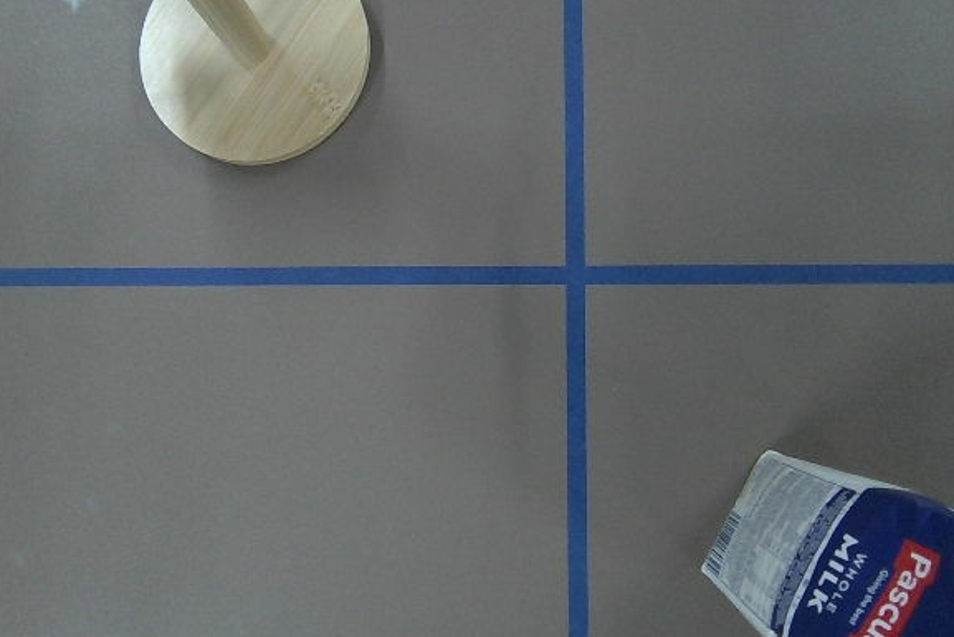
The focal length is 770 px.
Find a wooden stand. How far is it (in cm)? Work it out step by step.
Pixel: (253, 83)
Edge pixels: (140, 43), (363, 13)
Size in pixels = sqrt((363 - 140)**2 + (43 - 13)**2) = 225 px
Real size ~ 12.3 cm
Depth = focal length * real size / size in pixels = 770 * 12.3 / 225 = 42.1 cm
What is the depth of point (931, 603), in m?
0.232
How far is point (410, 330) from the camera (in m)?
0.408
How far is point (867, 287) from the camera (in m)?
0.390
